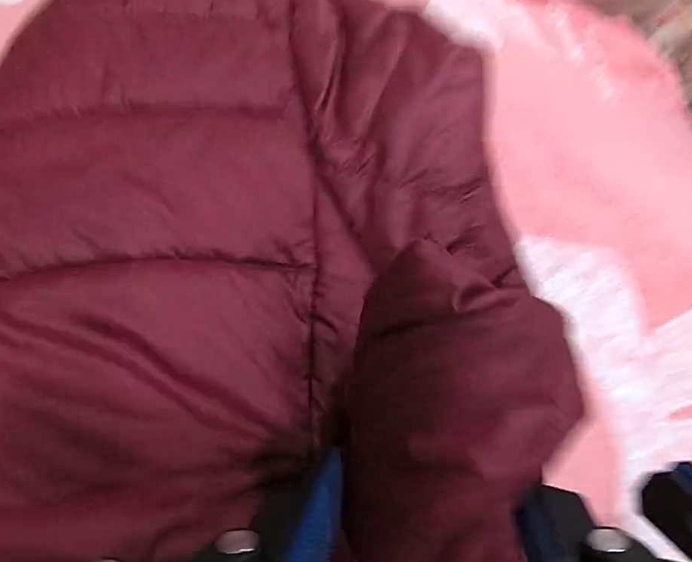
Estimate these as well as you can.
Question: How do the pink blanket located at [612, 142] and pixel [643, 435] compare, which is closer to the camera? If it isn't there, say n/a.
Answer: The closer one is pixel [643, 435].

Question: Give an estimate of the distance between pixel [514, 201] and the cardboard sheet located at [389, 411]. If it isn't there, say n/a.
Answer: n/a

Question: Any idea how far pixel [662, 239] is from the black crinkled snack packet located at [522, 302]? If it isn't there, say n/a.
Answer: n/a

